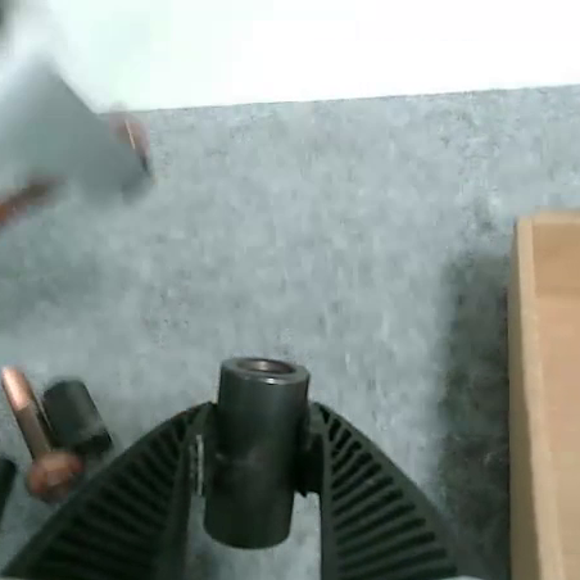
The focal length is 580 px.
**Tell me the width of the sleeve in the real world.**
17 millimetres.

**Estimate depth: the sleeve.**
116 millimetres.

**Give me the longest visible dimension of the sleeve.**
40 millimetres.

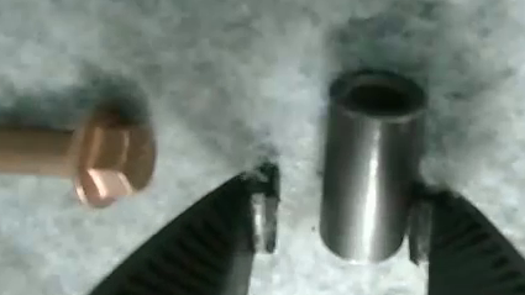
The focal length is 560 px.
**Estimate depth: the sleeve.**
94 millimetres.

